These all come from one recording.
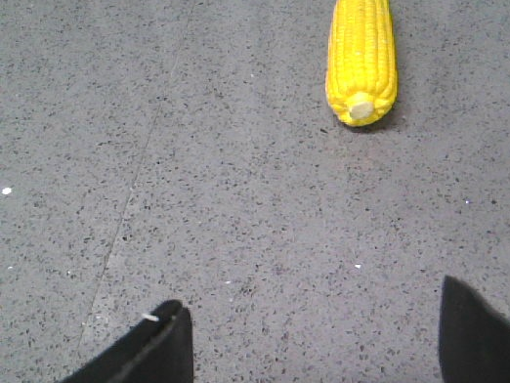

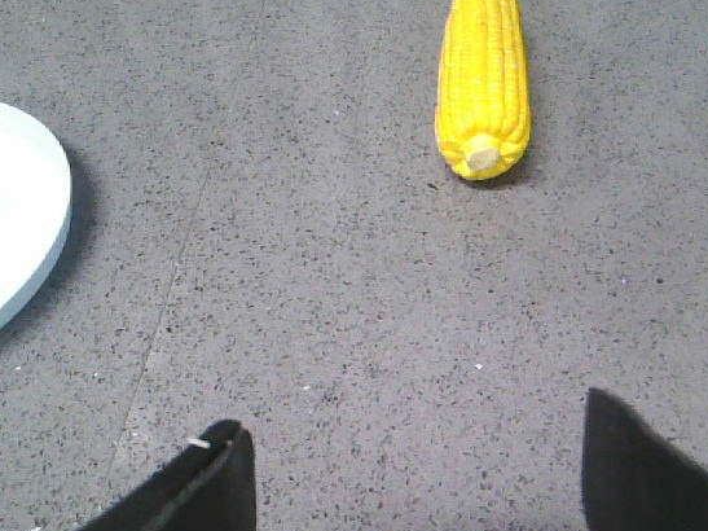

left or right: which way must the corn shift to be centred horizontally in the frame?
Left
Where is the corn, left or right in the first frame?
Right
